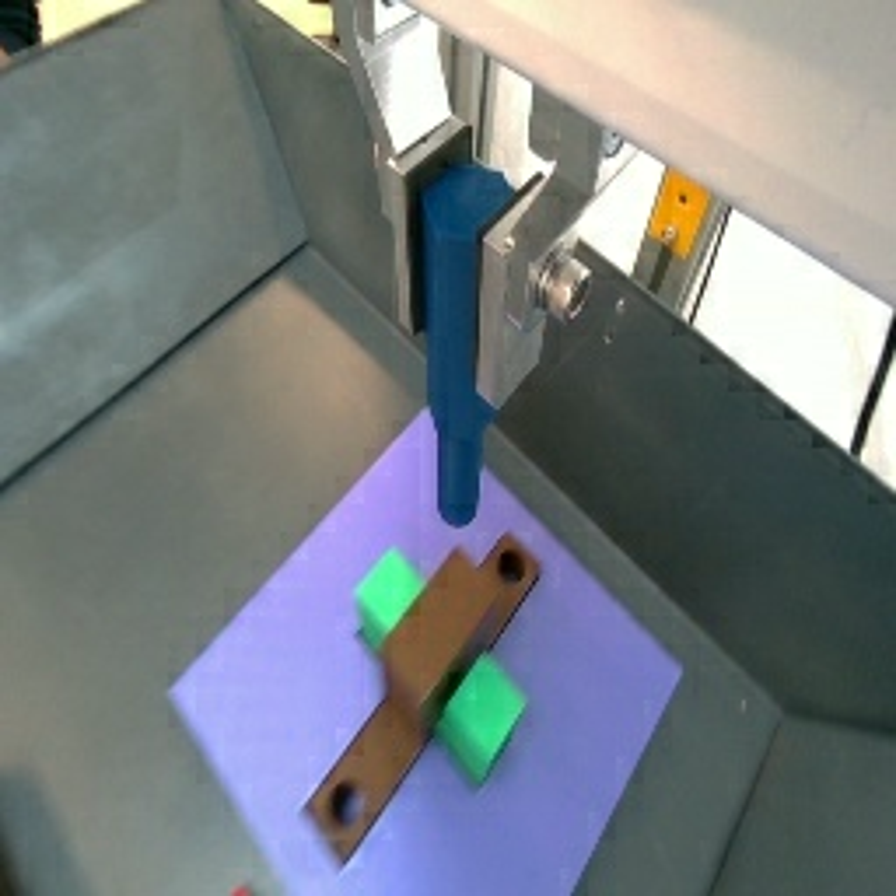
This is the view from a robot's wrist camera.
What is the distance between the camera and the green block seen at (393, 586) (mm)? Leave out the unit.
310
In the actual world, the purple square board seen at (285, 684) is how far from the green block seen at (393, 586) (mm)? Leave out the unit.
92
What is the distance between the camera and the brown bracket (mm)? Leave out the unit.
280
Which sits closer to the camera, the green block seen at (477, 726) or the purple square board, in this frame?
green block
